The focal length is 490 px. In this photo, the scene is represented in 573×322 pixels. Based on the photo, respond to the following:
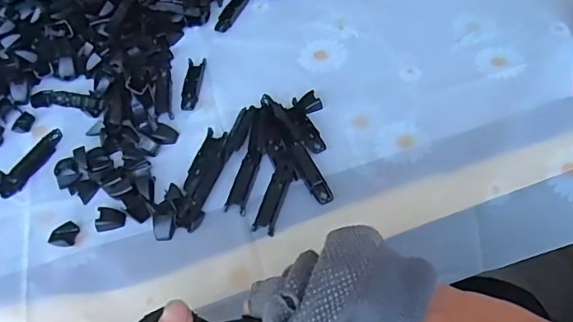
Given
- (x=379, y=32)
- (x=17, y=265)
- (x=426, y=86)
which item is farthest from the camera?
(x=379, y=32)

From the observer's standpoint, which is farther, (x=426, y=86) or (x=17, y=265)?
(x=426, y=86)

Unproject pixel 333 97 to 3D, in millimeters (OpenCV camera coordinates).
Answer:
(46, -61, 474)

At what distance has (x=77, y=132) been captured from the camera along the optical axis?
468mm

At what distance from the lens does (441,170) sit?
16.28 inches

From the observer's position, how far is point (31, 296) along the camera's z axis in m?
0.377

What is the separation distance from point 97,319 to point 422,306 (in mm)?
245

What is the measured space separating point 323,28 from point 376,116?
133mm

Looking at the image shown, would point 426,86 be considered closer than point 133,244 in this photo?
No

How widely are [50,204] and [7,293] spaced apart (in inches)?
3.17

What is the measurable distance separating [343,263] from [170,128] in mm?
256

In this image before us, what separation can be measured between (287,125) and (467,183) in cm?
16.2

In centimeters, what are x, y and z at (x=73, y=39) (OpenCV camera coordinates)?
(-22.6, -12.8, 52.0)

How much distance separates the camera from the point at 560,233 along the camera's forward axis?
41.5cm

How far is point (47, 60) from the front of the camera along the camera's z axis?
514mm

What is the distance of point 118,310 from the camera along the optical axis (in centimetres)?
37.2

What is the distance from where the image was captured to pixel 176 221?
404 mm

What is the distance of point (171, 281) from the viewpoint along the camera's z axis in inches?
15.04

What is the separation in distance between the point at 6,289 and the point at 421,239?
1.085 ft

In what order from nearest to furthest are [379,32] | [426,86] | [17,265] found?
[17,265]
[426,86]
[379,32]

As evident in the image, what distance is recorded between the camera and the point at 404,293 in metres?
0.253

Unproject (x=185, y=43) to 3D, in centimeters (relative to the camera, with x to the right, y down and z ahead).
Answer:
(-10.9, -12.7, 52.9)

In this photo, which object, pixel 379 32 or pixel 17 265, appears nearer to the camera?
pixel 17 265
